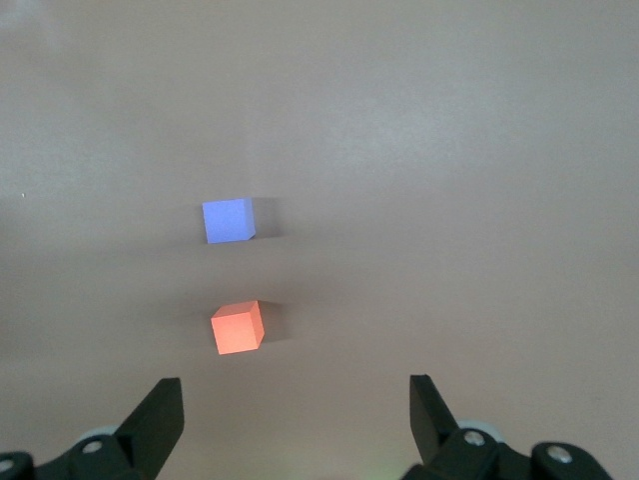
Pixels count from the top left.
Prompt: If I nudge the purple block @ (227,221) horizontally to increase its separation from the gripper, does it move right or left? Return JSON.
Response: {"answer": "left"}

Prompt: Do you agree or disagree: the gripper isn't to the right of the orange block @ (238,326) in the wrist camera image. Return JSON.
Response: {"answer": "disagree"}

